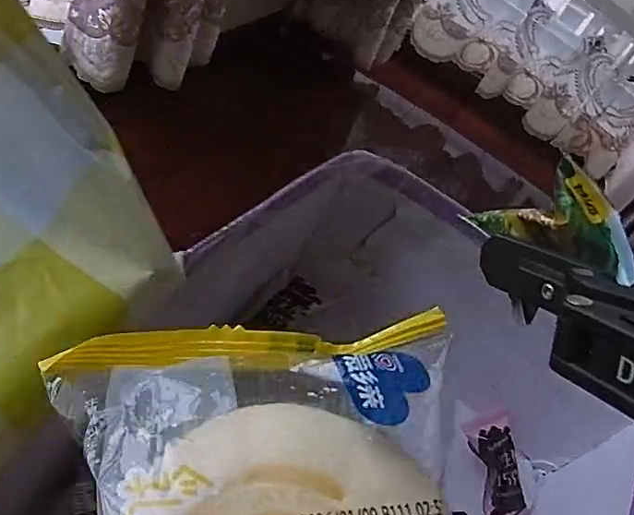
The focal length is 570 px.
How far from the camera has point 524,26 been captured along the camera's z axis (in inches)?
55.19

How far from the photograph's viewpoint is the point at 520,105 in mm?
1547

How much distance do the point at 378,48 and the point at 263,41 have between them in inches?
13.52

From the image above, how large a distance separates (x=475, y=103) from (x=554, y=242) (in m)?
1.568

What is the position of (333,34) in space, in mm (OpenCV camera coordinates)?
(52, -633, 1520)

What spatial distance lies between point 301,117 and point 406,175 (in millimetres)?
1174

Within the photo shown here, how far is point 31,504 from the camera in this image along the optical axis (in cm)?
21.0

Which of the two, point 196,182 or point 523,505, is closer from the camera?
point 523,505

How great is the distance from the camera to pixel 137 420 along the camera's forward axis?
9.8 cm

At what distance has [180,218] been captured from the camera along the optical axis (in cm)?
107.3

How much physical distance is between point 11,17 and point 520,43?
1507 mm

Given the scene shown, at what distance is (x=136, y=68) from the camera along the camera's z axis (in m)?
1.191

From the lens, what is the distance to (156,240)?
20.6 cm

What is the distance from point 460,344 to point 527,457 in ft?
0.330

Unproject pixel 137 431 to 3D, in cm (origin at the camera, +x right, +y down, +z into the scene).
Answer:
(-3.3, 3.1, 9.6)

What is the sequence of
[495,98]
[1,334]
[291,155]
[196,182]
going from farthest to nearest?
[495,98] > [291,155] > [196,182] > [1,334]

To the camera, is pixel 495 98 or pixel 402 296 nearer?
pixel 402 296

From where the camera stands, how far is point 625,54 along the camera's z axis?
1.290m

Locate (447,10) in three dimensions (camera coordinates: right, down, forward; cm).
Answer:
(36.2, -70.5, 146.8)

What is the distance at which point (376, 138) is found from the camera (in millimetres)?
1563

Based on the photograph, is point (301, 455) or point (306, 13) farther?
point (306, 13)

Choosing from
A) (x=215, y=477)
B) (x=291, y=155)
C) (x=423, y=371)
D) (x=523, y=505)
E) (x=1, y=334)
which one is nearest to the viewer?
(x=215, y=477)

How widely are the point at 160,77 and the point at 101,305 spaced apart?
1.038 meters
